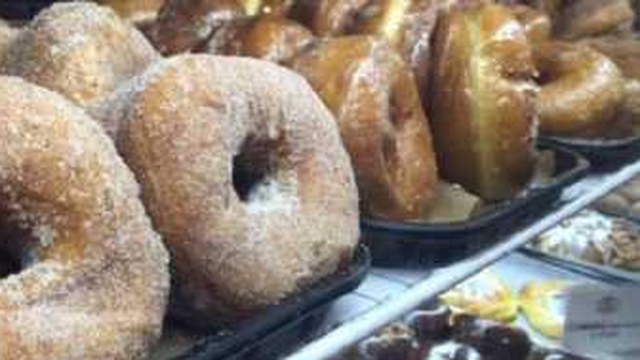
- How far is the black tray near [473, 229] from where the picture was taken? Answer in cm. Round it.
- 73 cm
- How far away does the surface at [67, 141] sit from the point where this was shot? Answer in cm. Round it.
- 59 cm
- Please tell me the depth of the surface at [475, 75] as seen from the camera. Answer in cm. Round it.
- 78 cm
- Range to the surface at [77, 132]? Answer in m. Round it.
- 0.60 m
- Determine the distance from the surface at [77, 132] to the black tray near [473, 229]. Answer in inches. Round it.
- 10 in
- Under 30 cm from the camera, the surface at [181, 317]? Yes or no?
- No
